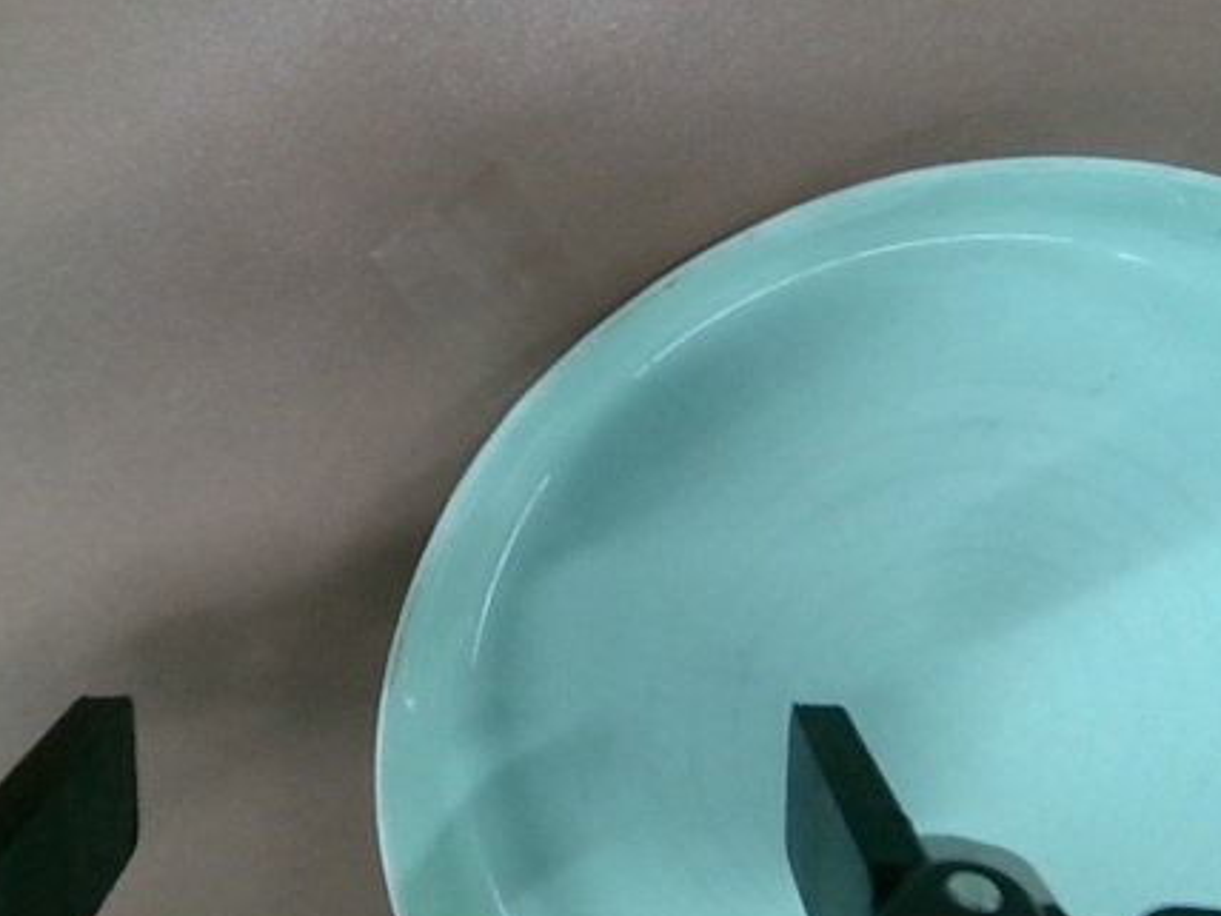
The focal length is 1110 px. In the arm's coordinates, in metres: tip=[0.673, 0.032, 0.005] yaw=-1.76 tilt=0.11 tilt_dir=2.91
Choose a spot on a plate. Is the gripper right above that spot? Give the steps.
Plate: at (1022, 460)
Going straight down, the gripper lands at: (465, 717)
Gap right in the picture ~ 0.083 m
Gap up in the picture ~ 0.038 m
Picture right, in the arm's axes = (cos(yaw), sin(yaw)) = (cos(-1.76), sin(-1.76)) = (-0.188, -0.982)
Picture up, in the arm's axes = (-sin(yaw), cos(yaw)) = (0.982, -0.188)
Move = gap right * picture right + gap up * picture up = 0.083 * (-0.188, -0.982) + 0.038 * (0.982, -0.188) = (0.022, -0.089) m
Goal = tip + move = (0.673, 0.032) + (0.022, -0.089) = (0.695, -0.057) m
Length of the move = sqrt(0.022**2 + (-0.089)**2) = 0.092 m
Lined up (within 0.02 m)? 0.092 >= 0.02, so no
